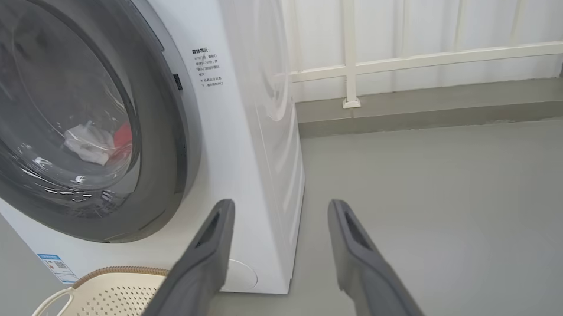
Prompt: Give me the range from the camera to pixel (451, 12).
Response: About 1156 mm

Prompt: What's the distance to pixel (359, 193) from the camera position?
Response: About 888 mm

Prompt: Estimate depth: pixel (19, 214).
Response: About 571 mm

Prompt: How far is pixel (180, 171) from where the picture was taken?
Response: About 389 mm

